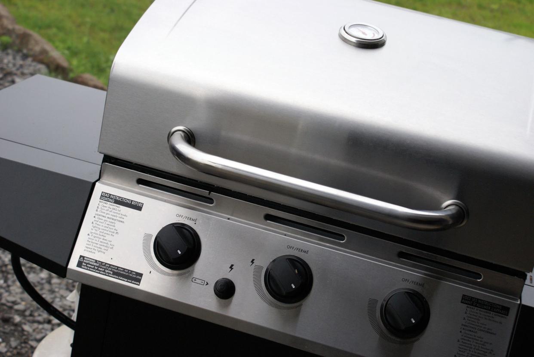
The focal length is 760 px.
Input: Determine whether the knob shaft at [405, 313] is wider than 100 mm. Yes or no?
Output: No
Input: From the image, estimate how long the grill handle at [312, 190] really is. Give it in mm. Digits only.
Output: 349
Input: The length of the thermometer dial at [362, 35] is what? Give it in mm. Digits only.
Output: 60
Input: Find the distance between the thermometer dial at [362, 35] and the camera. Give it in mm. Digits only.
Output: 963
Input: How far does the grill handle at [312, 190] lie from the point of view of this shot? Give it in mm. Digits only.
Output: 865
